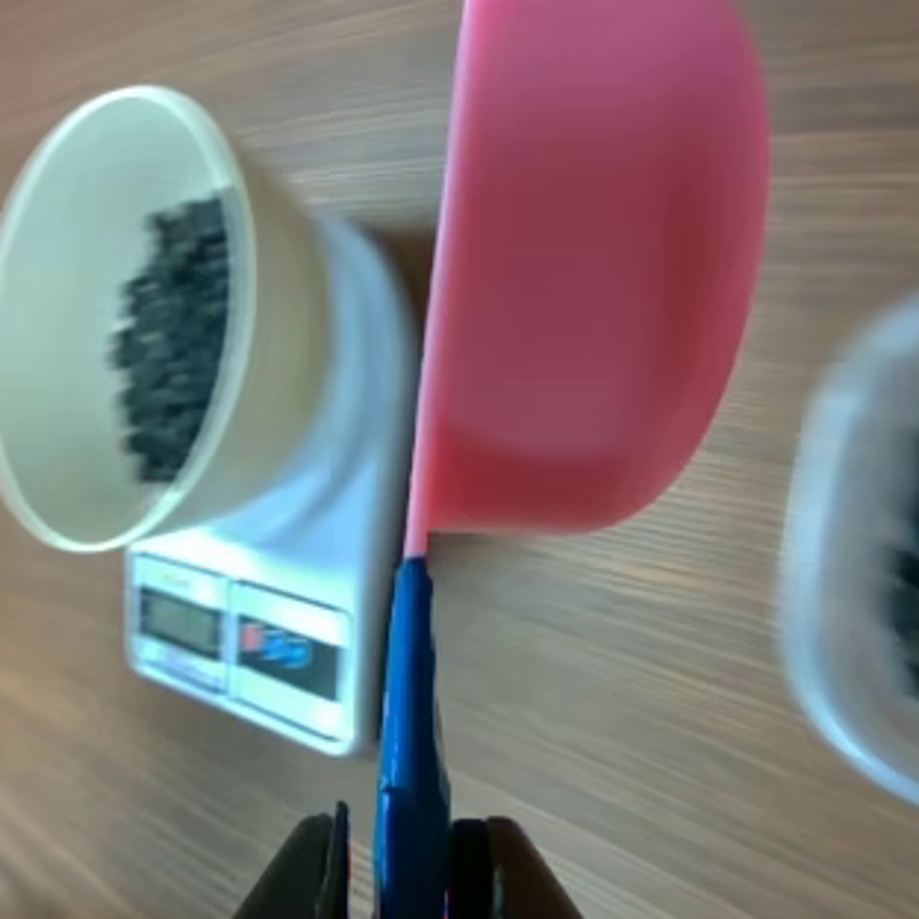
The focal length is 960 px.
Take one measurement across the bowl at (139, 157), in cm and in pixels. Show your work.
Physical size: about 15.4 cm
Opposite edges: (154, 86), (154, 534)
Size in the image = 534 - 86 = 448 px
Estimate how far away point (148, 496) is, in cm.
40.2
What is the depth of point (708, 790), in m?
0.302
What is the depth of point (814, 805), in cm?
28.2
